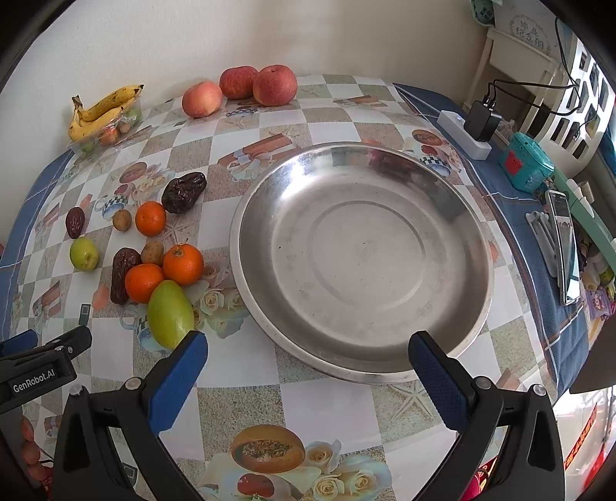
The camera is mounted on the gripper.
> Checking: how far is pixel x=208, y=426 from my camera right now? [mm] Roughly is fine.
139
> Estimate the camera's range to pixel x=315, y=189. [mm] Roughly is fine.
240
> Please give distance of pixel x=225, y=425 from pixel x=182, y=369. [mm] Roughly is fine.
100
